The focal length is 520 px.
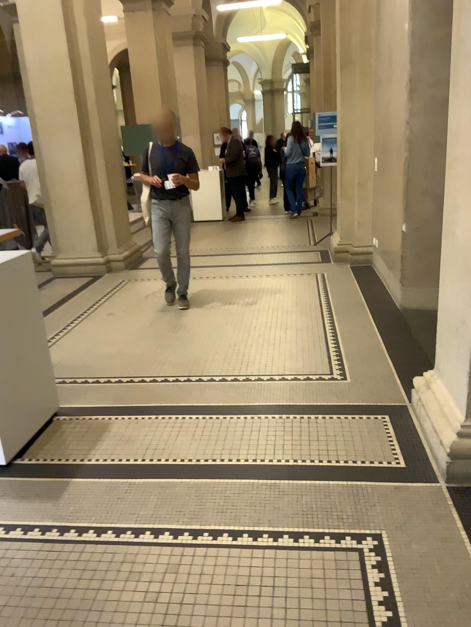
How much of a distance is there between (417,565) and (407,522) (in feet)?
0.76

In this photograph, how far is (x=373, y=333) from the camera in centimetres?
409

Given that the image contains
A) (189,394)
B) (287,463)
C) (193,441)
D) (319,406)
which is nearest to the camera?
(287,463)

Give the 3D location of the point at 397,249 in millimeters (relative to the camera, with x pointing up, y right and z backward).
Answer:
(555, 1442, -4691)

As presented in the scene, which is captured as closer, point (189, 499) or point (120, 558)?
point (120, 558)

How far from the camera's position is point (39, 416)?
2953 millimetres

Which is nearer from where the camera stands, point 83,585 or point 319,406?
point 83,585

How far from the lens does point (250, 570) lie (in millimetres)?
1903

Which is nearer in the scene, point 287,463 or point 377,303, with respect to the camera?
point 287,463

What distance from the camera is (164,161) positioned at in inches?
186

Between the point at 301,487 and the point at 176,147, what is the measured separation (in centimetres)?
343

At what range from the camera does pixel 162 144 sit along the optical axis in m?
4.73

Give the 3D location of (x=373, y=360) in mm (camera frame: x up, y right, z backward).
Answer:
(-336, 946, -3633)

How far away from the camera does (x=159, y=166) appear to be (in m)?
4.73

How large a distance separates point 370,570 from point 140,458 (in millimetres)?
1253

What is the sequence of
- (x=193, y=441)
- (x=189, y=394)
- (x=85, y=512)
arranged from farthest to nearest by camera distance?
(x=189, y=394) → (x=193, y=441) → (x=85, y=512)

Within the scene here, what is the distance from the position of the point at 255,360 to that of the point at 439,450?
1.60m

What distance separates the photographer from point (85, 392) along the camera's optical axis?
341 cm

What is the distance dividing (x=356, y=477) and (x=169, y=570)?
94cm

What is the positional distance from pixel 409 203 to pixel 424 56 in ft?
3.69

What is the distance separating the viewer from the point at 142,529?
6.99 feet

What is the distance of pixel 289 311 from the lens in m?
4.70

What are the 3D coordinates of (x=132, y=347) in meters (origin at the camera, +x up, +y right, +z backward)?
(-0.28, -0.82, -4.11)
